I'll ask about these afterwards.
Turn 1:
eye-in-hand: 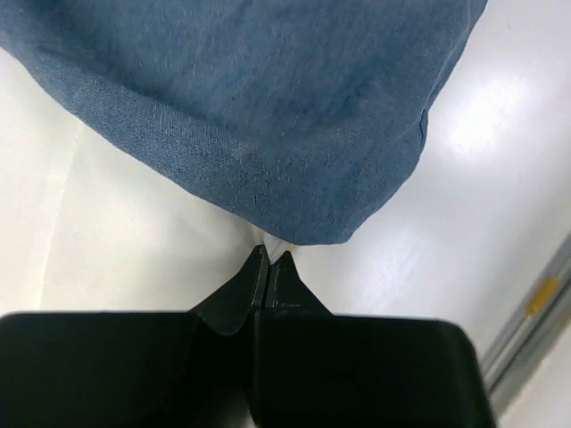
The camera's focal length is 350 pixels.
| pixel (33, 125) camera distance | 10.3 inches |
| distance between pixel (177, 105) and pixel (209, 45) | 1.7 inches |
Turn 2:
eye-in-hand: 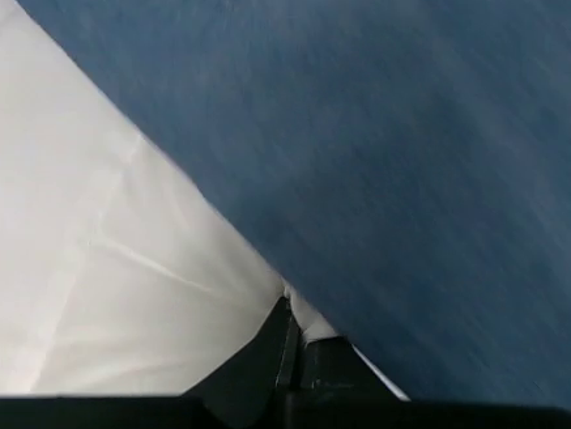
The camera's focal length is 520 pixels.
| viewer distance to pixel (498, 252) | 4.8 inches |
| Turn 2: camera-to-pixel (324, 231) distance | 4.9 inches |
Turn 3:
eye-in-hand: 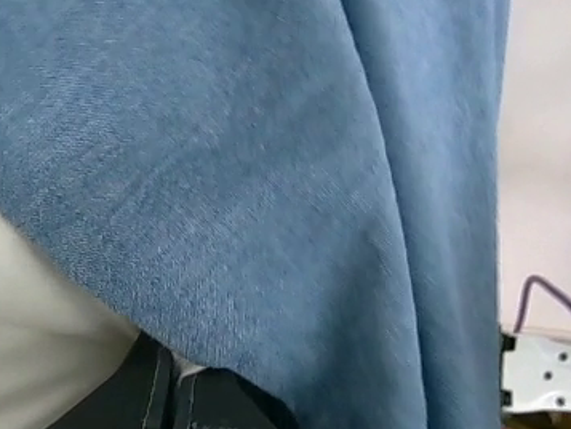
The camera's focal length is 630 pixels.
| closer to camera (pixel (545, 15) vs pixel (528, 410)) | Pixel (528, 410) |
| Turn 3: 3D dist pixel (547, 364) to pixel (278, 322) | 19.1 inches |
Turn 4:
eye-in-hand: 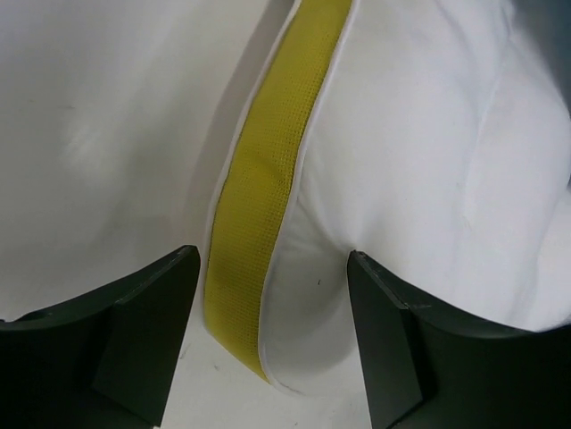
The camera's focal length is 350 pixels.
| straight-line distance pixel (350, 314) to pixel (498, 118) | 6.3 inches |
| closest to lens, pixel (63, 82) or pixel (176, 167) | Pixel (63, 82) |
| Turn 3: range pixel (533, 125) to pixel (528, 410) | 13.7 inches |
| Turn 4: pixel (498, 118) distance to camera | 8.6 inches |
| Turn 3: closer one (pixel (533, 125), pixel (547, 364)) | Pixel (547, 364) |
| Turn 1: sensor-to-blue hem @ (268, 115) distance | 8.6 inches |
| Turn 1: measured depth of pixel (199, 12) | 8.6 inches |
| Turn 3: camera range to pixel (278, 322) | 5.6 inches |
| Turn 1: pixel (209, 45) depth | 8.7 inches |
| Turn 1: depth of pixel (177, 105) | 8.7 inches |
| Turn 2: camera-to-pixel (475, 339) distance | 4.8 inches |
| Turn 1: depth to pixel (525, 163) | 10.8 inches |
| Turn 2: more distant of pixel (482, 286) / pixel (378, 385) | Pixel (482, 286) |
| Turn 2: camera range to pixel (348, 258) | 4.8 inches |
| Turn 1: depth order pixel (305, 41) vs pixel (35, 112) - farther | Pixel (35, 112) |
